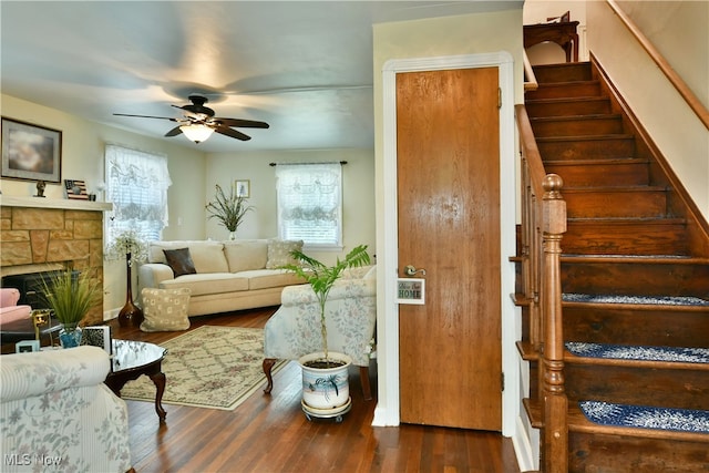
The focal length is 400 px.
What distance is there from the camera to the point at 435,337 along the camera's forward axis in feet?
7.99

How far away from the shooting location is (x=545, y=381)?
155 centimetres

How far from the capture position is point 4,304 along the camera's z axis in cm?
338

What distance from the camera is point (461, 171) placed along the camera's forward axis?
2398mm

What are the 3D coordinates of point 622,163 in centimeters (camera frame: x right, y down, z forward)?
(174, -47, 258)

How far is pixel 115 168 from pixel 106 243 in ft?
3.22

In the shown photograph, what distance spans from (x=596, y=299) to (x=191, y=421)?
2.43 m

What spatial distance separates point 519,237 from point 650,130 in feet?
4.03

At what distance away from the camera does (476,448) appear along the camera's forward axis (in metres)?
2.20

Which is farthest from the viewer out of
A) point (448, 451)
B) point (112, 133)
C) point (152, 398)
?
point (112, 133)

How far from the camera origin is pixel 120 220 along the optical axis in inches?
210

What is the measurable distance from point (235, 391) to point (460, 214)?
6.76ft

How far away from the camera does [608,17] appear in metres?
3.32

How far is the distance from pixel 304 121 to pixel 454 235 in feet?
10.4

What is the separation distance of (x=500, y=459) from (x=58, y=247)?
4.69m

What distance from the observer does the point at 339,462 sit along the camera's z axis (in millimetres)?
2061

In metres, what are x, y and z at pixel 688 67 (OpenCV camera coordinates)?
(1.88, -0.96, 2.24)

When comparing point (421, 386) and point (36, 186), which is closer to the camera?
point (421, 386)

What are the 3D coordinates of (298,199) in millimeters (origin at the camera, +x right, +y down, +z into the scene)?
(-963, -629, 6840)

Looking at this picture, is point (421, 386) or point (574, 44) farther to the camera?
point (574, 44)

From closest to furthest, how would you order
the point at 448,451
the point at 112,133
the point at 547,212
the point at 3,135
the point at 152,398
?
the point at 547,212 < the point at 448,451 < the point at 152,398 < the point at 3,135 < the point at 112,133

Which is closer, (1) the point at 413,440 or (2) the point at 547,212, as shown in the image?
(2) the point at 547,212

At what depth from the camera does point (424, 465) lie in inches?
79.9
